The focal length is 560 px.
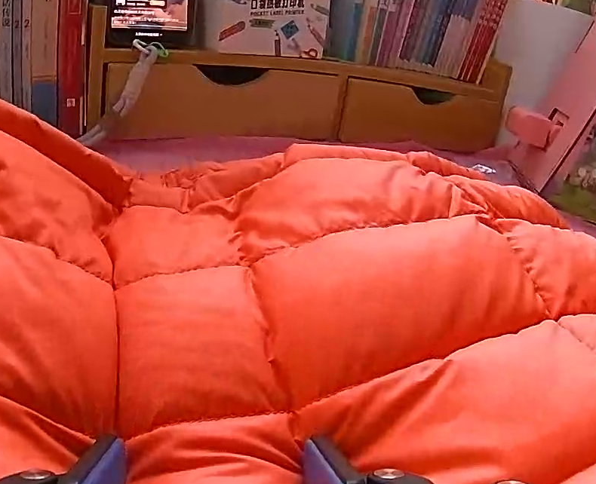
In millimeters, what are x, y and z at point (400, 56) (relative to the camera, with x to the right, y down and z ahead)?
(120, -212, 615)

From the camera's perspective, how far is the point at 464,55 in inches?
25.68

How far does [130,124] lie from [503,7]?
0.487m

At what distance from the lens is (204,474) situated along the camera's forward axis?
13.8 centimetres

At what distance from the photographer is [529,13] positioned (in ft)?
2.023

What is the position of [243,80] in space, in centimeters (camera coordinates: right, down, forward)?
(-4.6, -14.8, 49.9)

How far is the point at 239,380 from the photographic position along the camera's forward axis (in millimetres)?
161

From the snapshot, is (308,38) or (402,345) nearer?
(402,345)

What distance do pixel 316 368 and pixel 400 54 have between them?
0.527m

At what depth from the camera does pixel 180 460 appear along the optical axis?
14.1cm

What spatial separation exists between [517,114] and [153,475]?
21.47 inches

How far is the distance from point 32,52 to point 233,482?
41.8 centimetres

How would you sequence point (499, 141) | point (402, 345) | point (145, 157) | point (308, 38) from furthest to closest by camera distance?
point (499, 141) → point (308, 38) → point (145, 157) → point (402, 345)

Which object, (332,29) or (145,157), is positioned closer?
(145,157)

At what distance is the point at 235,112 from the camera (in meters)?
0.505

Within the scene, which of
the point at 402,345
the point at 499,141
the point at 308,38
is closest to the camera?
the point at 402,345

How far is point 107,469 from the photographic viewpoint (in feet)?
0.370

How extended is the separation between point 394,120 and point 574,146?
19.3 cm

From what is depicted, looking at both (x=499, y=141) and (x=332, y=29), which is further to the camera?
(x=499, y=141)

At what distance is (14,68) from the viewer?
42.2 cm

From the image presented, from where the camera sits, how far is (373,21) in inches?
21.97

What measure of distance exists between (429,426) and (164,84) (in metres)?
0.393

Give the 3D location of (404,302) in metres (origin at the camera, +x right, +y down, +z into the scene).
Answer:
(0.033, 0.018, 0.170)
